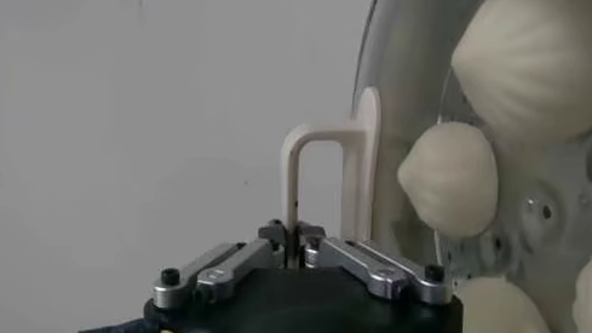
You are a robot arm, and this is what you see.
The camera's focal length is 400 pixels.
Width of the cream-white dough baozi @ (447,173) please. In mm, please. 60 mm.
